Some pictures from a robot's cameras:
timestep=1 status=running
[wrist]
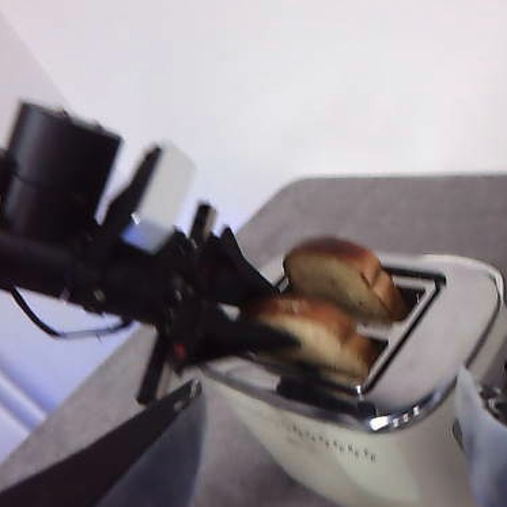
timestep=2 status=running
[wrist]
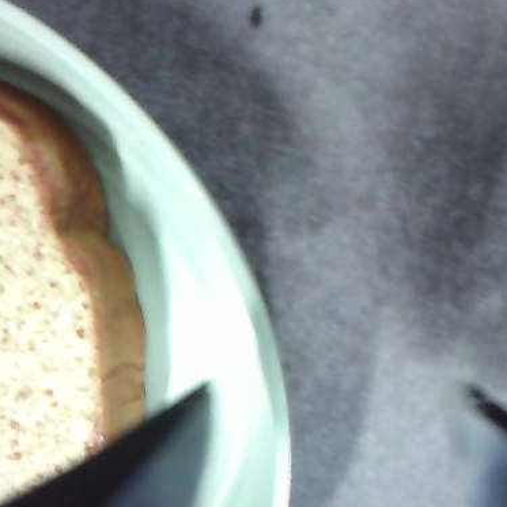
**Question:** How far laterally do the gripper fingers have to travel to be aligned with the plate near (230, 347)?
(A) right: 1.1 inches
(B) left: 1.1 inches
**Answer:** B

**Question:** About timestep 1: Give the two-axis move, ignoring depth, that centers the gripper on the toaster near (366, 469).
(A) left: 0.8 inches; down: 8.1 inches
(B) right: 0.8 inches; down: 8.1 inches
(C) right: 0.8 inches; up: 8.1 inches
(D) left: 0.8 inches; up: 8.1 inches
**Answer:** B

